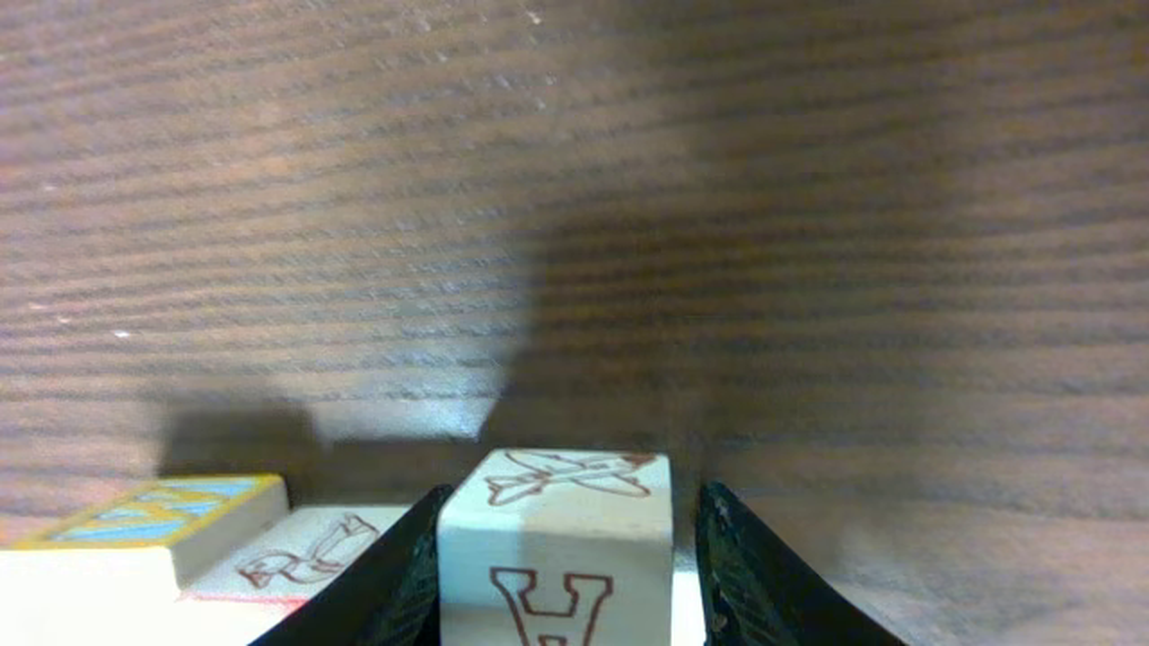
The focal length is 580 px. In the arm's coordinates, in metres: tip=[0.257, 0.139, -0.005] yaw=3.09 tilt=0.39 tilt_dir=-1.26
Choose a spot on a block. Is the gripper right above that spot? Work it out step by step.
Block: at (557, 528)
Spot straight below the gripper: (567, 534)
Gap right in the image ≈ 0.001 m
Gap up in the image ≈ 0.009 m
Image right, in the arm's axes = (cos(yaw), sin(yaw)) = (cos(3.09), sin(3.09)) = (-0.999, 0.052)
Image up, in the arm's axes = (-sin(yaw), cos(yaw)) = (-0.052, -0.999)
Move = gap right × image right + gap up × image up = 0.001 × (-0.999, 0.052) + 0.009 × (-0.052, -0.999) = (-0.001, -0.009) m
New position = tip + move = (0.257, 0.139) + (-0.001, -0.009) = (0.256, 0.130) m
Distance to move = √((-0.001)² + (-0.009)²) = 0.009 m
Lined up (within 0.02 m)? 0.009 < 0.02, so yes
